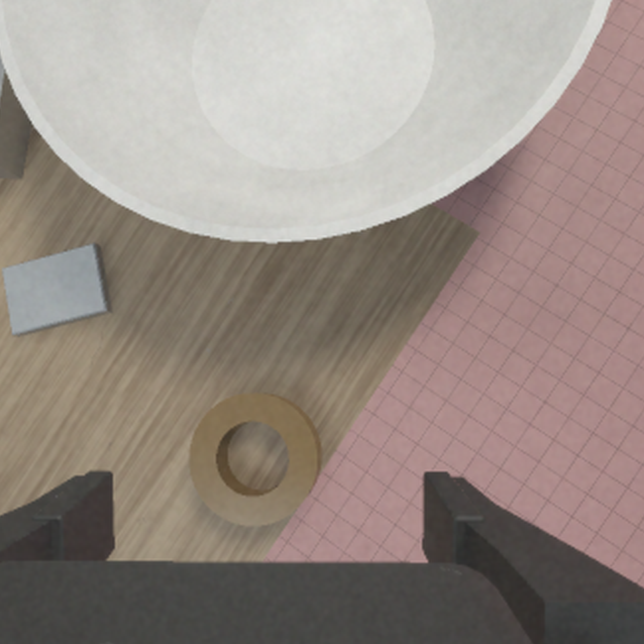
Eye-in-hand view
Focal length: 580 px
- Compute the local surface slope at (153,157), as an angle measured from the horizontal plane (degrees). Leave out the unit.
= 56
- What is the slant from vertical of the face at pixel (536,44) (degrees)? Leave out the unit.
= 33
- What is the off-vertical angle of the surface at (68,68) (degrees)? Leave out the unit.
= 33
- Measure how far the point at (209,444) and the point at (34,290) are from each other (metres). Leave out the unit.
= 0.12
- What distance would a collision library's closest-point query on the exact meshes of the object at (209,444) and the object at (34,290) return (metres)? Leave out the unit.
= 0.07
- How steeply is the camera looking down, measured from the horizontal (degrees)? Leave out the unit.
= 80
